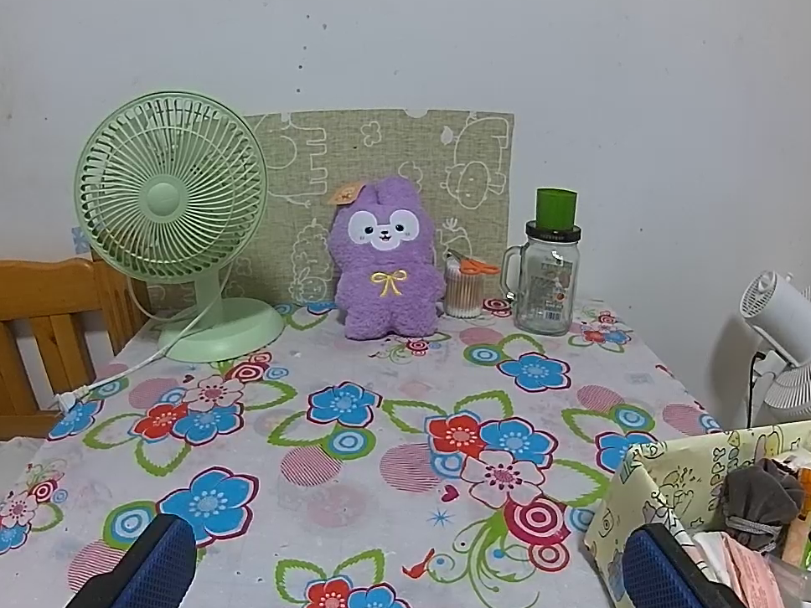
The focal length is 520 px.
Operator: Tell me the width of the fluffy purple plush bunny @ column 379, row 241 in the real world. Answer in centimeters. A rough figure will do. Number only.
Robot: 12
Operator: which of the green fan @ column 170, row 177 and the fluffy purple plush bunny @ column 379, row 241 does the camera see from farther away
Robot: fluffy purple plush bunny
